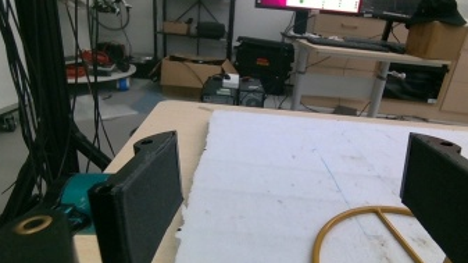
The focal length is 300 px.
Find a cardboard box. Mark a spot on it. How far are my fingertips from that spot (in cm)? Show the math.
Where the fingertips would meet: at (288, 155), depth ≈ 11.4 cm
Cardboard box: at (435, 38), depth ≈ 153.7 cm
Ahead = object depth - fingertip depth = 153.7 - 11.4 = 142.3 cm
Right of the fingertips ≈ 87.6 cm
Down from the fingertips ≈ -50.4 cm
Straight-line distance = √(ahead² + right² + down²) = √(142.3² + 87.6² + (-50.4)²) = 174.5 cm
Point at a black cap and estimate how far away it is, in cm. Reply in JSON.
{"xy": [436, 6], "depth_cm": 154.9}
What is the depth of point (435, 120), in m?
2.935
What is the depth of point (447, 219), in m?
0.083
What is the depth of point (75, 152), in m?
1.174
